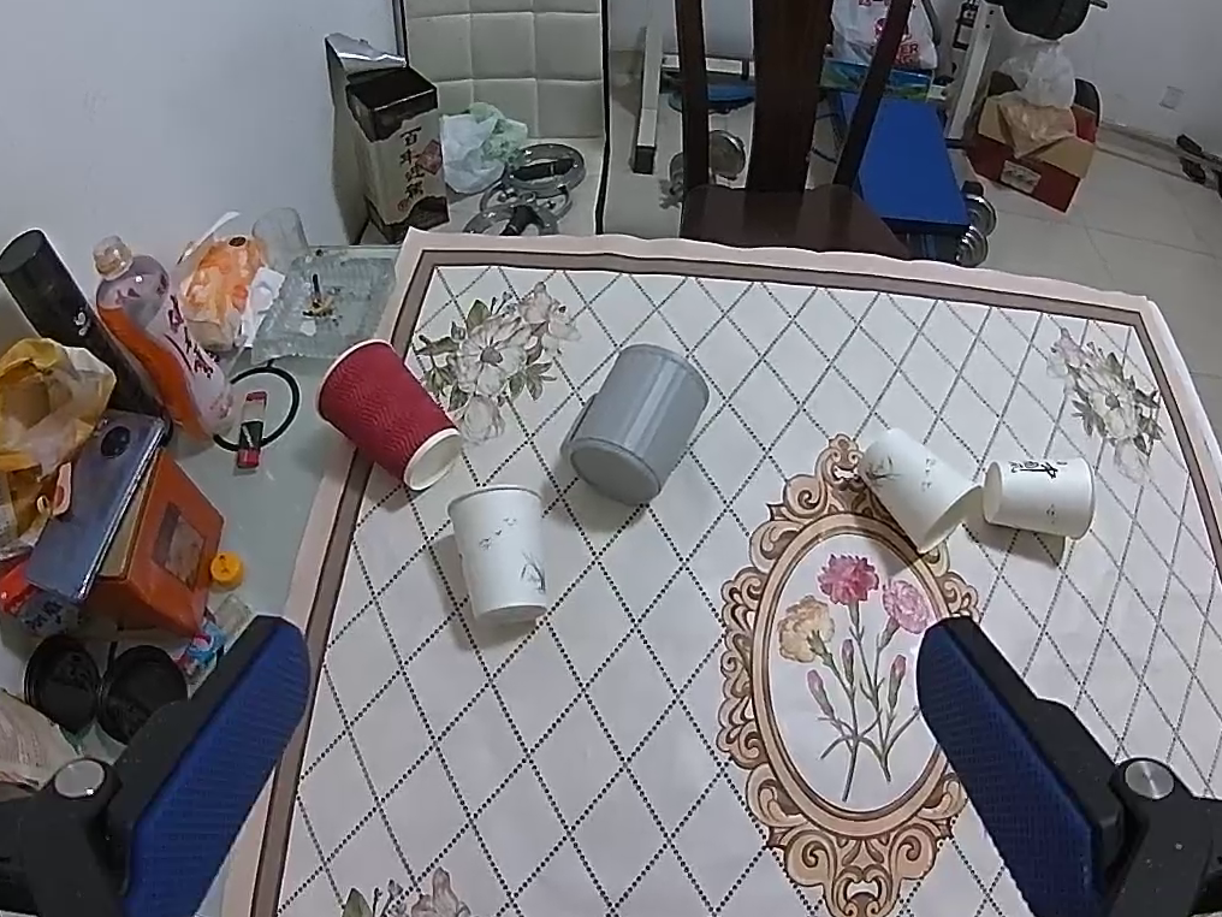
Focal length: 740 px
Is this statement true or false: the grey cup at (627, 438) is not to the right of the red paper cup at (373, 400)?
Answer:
false
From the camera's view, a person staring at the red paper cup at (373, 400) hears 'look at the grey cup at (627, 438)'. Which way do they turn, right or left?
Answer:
right
